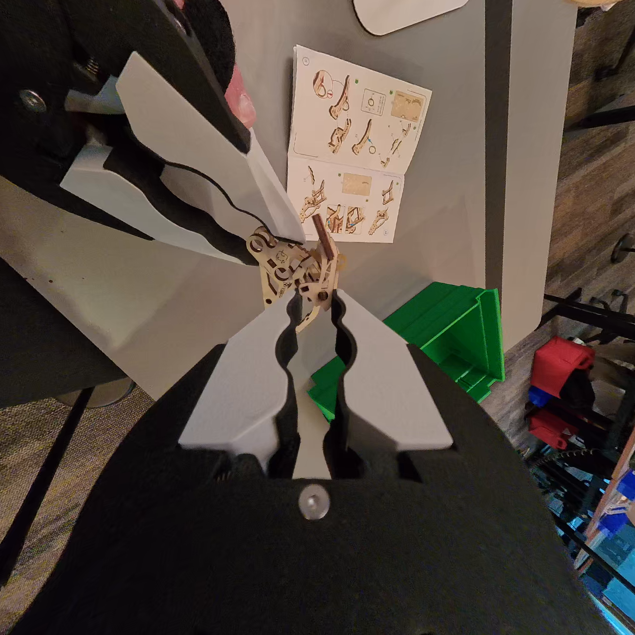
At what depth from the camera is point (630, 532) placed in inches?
144.60

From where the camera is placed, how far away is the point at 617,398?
2.070 m

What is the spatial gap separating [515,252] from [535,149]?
0.174 m

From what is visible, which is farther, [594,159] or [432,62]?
[594,159]

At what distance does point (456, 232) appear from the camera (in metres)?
0.434

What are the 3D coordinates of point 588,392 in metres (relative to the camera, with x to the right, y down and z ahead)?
(2.107, 0.580, 2.071)

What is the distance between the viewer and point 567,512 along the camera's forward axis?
3.350 meters

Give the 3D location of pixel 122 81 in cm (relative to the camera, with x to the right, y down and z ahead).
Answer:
(-6.1, -7.3, 8.3)

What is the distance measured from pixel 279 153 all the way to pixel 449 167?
9.98 inches

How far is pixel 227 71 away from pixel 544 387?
9.967ft

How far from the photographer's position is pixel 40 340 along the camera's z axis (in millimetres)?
271

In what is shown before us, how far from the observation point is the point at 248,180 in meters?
0.115

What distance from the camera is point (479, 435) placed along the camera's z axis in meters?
0.065

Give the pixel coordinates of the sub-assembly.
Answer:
(319, 271)

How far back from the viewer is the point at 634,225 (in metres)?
2.170

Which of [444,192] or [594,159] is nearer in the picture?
[444,192]

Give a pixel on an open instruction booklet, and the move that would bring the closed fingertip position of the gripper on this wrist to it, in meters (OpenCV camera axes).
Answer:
(354, 148), offset (0.041, -0.179, 0.153)

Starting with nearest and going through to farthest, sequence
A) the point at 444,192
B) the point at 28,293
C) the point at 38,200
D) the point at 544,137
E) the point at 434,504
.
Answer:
the point at 434,504 < the point at 38,200 < the point at 28,293 < the point at 444,192 < the point at 544,137

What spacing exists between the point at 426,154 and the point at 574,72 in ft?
5.588
